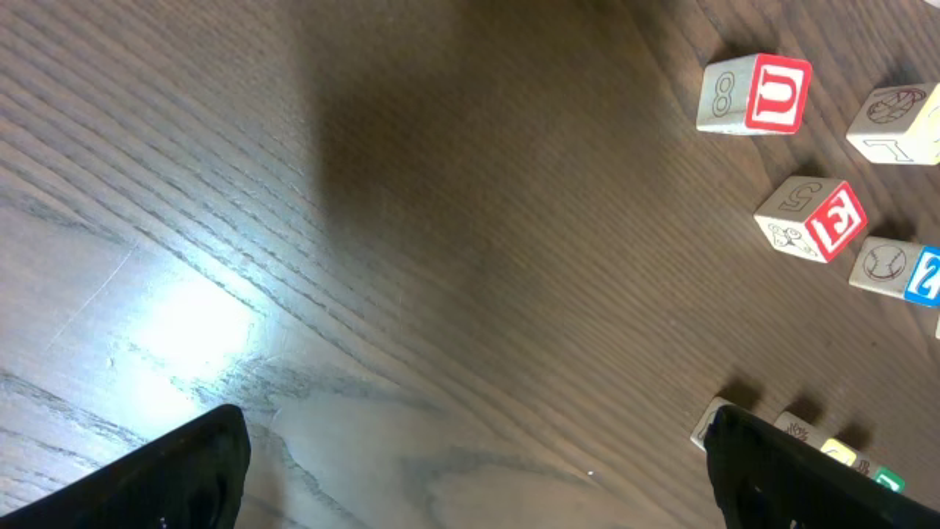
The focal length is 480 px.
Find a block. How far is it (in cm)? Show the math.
Position in the image: (755, 85)
Edges: (750, 134), (758, 55)
Span in the image = √((758 - 750)² + (134 - 55)²) = 79 px
Actual span ≈ 3.2 cm
Depth = focal length · actual span / span in the image = 480 · 3.2 / 79 = 19.4 cm
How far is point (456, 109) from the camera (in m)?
0.199
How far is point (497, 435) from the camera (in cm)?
24.2
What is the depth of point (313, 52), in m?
0.180
